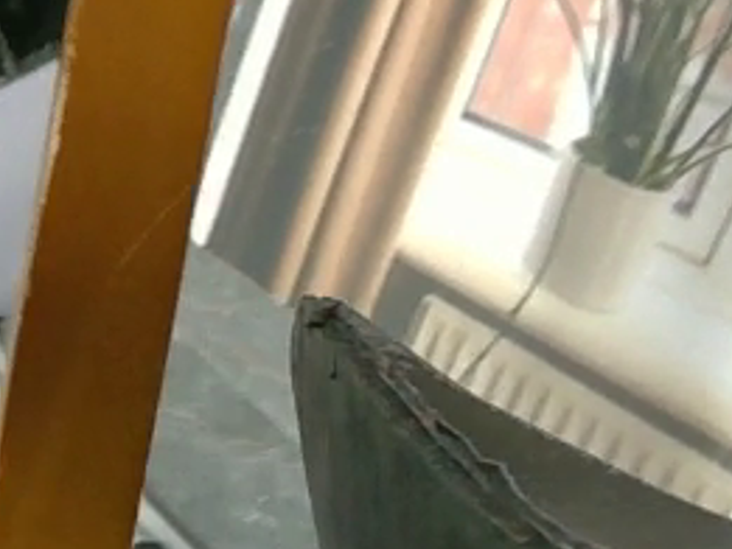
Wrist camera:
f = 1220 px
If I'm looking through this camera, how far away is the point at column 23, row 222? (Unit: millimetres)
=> 729 mm.
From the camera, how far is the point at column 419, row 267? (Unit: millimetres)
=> 492 mm.
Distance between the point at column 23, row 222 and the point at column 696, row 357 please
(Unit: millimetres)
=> 445 mm.
